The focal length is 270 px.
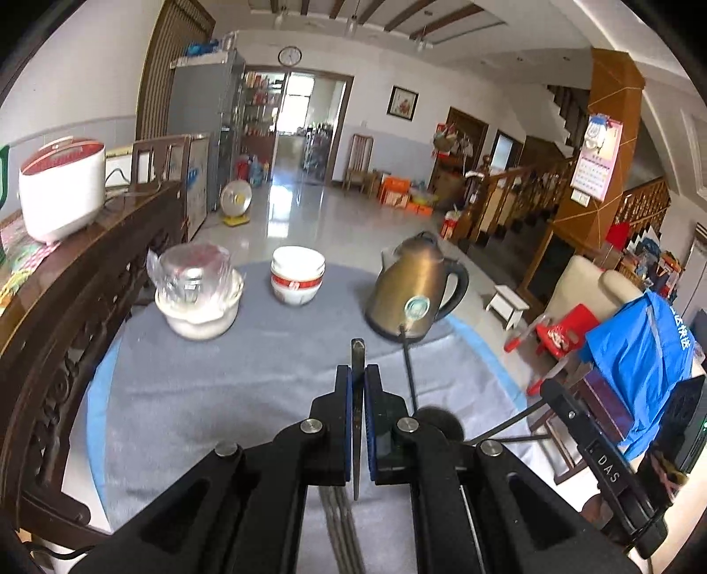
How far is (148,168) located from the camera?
1.041m

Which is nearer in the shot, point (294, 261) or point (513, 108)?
point (294, 261)

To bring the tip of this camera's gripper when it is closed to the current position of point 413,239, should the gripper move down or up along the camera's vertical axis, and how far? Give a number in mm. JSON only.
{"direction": "up", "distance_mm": 164}

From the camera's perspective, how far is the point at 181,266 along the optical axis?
1.283ft

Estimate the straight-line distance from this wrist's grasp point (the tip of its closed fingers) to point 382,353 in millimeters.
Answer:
432

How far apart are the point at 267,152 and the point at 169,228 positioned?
3.862 m

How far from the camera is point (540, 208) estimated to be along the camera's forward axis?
9.561 feet

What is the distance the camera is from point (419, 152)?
427.4 centimetres

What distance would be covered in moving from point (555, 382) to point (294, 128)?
16.199ft

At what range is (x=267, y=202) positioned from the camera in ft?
10.273

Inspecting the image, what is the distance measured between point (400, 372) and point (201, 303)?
392 mm

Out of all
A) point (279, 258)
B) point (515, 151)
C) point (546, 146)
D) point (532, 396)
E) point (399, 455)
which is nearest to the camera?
point (399, 455)

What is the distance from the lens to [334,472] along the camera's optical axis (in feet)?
0.217

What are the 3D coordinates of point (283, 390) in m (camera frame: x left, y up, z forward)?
(0.117, -0.146, 0.429)

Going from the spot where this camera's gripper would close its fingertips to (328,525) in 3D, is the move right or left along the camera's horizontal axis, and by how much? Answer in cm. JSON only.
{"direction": "left", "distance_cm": 3.1}

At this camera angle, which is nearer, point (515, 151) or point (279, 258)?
point (279, 258)

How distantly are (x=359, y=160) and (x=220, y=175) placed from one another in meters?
2.530

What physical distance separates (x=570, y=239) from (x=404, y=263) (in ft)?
6.475

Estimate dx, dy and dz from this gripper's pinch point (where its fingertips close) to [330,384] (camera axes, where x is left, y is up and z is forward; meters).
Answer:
(0.039, -0.109, 0.330)

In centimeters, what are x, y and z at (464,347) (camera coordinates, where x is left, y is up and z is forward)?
(-26.6, -10.6, 60.7)

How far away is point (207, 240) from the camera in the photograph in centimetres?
200.9

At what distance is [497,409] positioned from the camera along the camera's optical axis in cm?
46.7

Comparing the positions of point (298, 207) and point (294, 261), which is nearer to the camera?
point (294, 261)

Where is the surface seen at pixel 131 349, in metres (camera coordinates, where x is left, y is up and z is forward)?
(0.430, -0.089, 0.391)

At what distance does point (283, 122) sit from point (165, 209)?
13.858 ft

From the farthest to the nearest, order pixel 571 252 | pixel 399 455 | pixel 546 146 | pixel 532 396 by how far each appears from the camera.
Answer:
pixel 546 146 > pixel 571 252 > pixel 532 396 > pixel 399 455

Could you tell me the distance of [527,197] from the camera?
2841 mm
